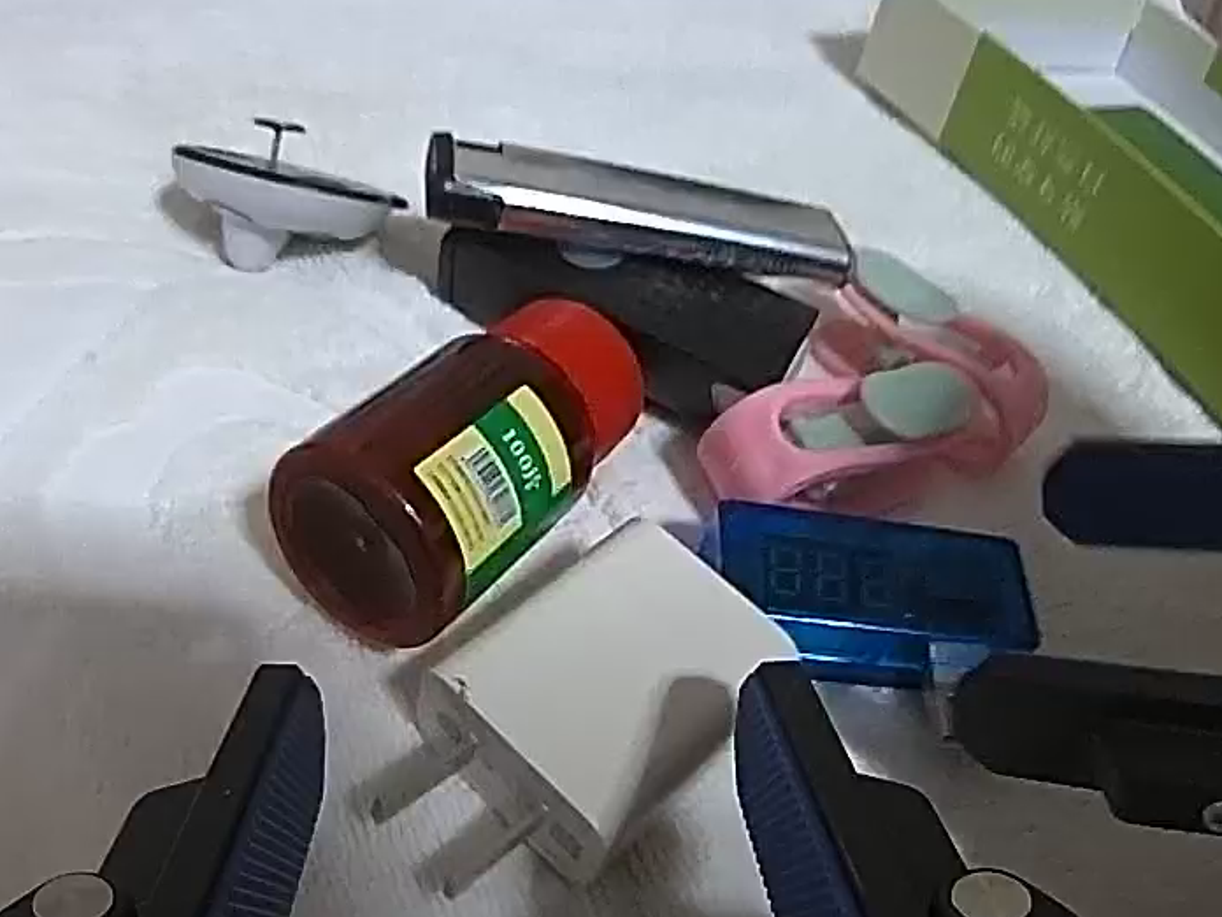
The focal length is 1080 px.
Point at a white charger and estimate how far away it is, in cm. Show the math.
Location: (582, 705)
Edges: (477, 630), (658, 804)
Size in pixels = sqrt((658 - 477)**2 + (804 - 630)**2) = 251 px
True size ~ 3.1 cm
Depth = focal length * true size / size in pixels = 1080 * 3.1 / 251 = 13.3 cm
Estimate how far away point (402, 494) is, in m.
0.130
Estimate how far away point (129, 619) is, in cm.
14.5
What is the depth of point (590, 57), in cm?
28.5
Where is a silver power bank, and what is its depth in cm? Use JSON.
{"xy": [504, 188], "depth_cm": 17.8}
